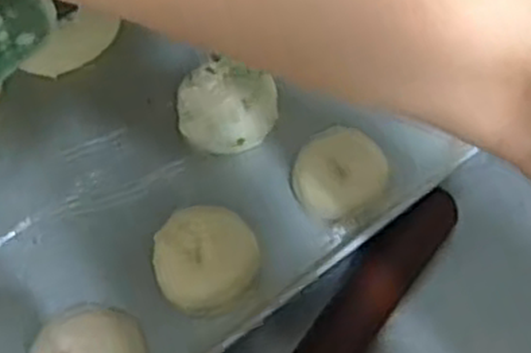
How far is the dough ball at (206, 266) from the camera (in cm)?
62.5
